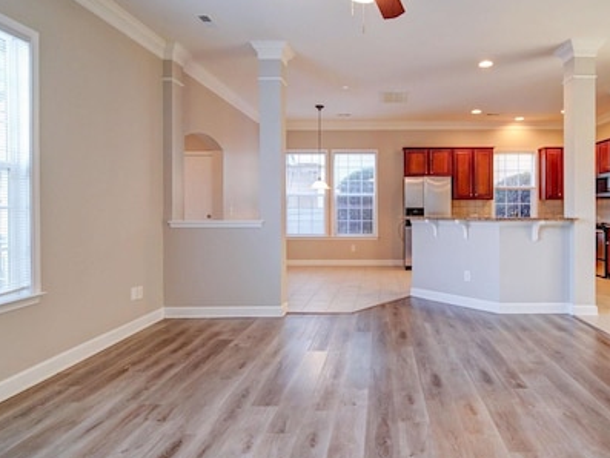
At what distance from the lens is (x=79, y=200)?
3.49m

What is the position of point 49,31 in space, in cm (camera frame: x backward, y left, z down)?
(-317, 175, -141)

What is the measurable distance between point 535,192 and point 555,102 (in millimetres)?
2185

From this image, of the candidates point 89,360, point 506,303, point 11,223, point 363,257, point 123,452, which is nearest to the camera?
point 123,452

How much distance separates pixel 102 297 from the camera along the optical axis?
149 inches

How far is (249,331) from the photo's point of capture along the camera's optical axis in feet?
13.5

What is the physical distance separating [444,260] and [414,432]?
10.2ft

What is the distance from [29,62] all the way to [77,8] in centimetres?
71

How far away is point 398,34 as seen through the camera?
3758mm

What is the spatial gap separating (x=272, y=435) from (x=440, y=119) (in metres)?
6.62

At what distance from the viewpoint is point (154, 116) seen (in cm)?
447

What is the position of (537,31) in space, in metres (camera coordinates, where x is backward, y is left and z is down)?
(-3.47, -2.25, -1.92)

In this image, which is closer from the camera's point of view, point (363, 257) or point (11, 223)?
point (11, 223)

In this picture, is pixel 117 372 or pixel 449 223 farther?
pixel 449 223

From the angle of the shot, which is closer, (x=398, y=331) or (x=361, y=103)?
(x=398, y=331)

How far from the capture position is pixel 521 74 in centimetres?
464

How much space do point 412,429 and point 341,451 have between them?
41cm

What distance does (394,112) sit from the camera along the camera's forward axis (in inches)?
277

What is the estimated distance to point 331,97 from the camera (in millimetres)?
6191

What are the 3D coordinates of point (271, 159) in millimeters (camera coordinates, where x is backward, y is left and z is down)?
(-4401, 311, -757)

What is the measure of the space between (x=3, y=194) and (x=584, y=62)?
510cm

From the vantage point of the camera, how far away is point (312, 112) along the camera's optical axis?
287 inches

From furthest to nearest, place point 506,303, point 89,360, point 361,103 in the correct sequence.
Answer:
point 361,103
point 506,303
point 89,360
